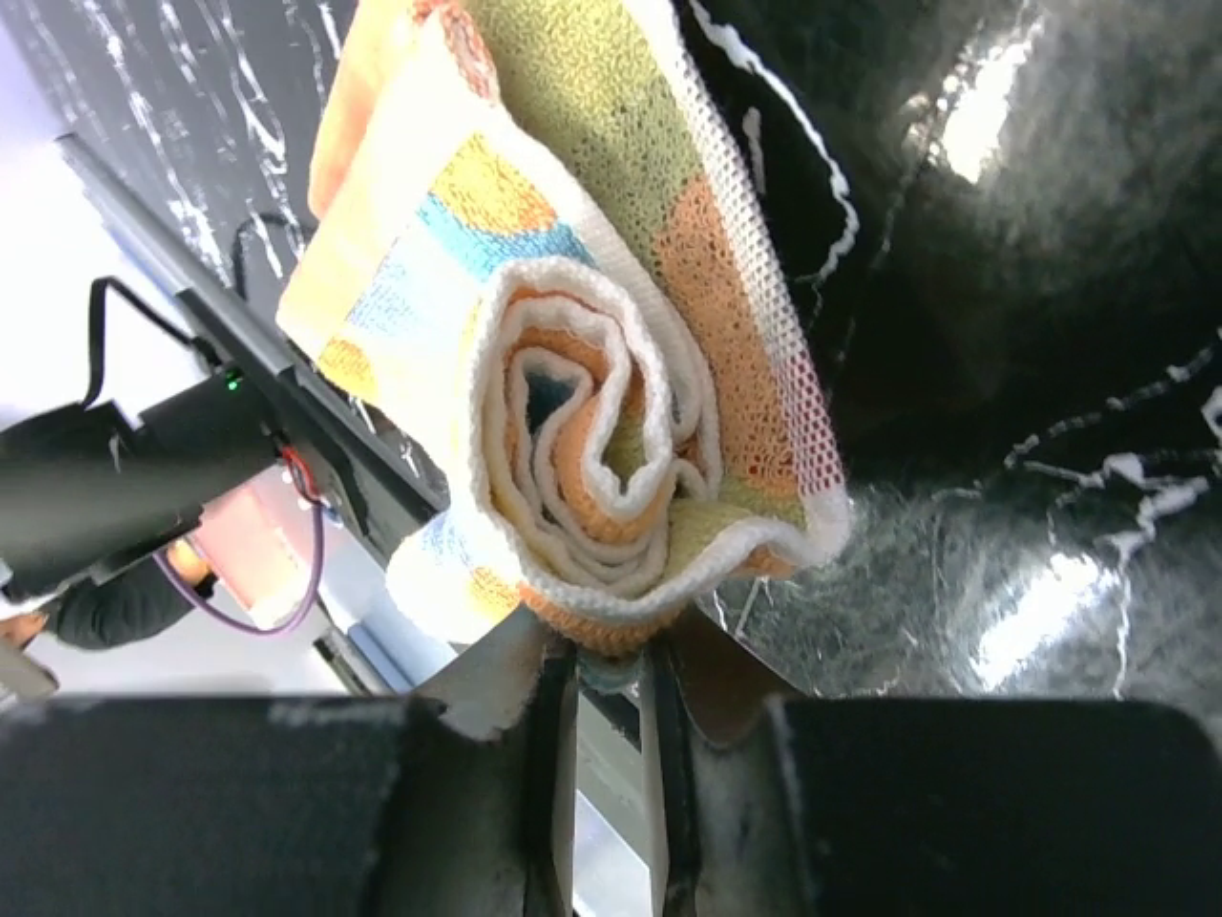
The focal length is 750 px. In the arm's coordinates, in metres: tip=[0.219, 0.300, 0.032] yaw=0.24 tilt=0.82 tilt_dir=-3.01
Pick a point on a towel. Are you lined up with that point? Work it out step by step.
Towel: pixel (537, 276)
Going straight down, the gripper lands at: (694, 500)
Offset right in the image ≈ -0.007 m
Offset up in the image ≈ 0.064 m
Image right, in the arm's axes = (cos(yaw), sin(yaw)) = (cos(0.24), sin(0.24)) = (0.971, 0.238)
Image up, in the arm's axes = (-sin(yaw), cos(yaw)) = (-0.238, 0.971)
Move = offset right × image right + offset up × image up = -0.007 × (0.971, 0.238) + 0.064 × (-0.238, 0.971) = (-0.022, 0.060) m
New position = tip + move = (0.219, 0.300) + (-0.022, 0.060) = (0.197, 0.360) m
Length of the move = √((-0.022)² + 0.060²) = 0.064 m
Lined up (within 0.02 m)? 0.064 ≥ 0.02, so no
